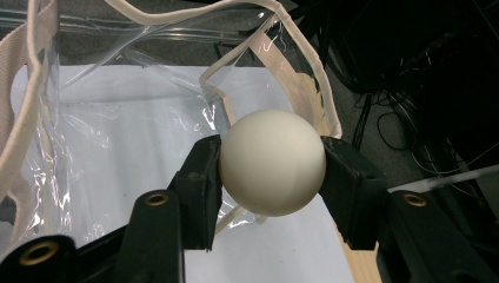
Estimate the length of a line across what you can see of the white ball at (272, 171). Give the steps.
Real span ≈ 3.8 cm
Endpoints: (272, 110), (272, 215)
Span in pixels = 215 − 110 = 105 px
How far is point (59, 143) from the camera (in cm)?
30.7
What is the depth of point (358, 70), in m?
1.522
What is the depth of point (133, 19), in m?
0.194
